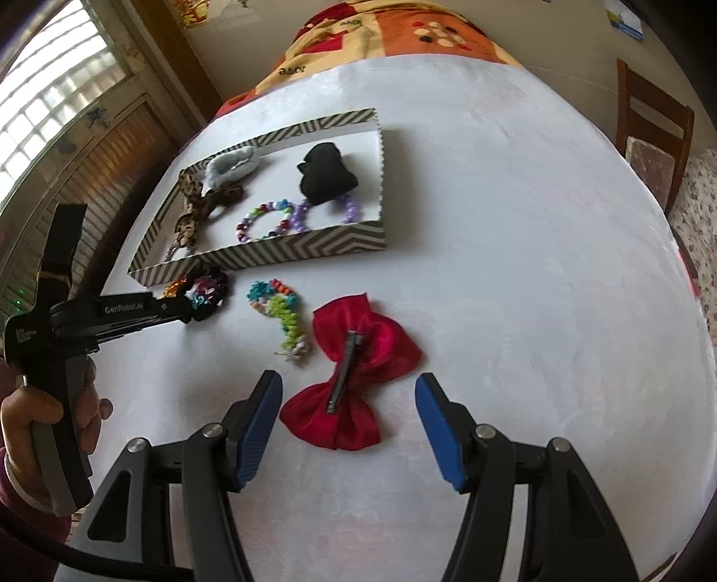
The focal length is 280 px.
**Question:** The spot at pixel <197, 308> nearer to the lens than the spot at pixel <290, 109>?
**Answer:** yes

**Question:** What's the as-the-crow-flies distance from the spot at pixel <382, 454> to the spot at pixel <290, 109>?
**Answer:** approximately 0.486 m

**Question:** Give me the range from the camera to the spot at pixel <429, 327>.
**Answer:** approximately 0.185 m

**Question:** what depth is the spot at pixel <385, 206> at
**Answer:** approximately 0.248 m

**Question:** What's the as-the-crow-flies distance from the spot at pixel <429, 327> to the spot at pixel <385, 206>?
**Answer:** approximately 0.128 m

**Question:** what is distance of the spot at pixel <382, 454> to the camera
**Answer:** approximately 0.155 m

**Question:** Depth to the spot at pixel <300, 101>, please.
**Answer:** approximately 0.362 m

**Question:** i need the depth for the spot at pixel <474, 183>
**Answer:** approximately 0.236 m

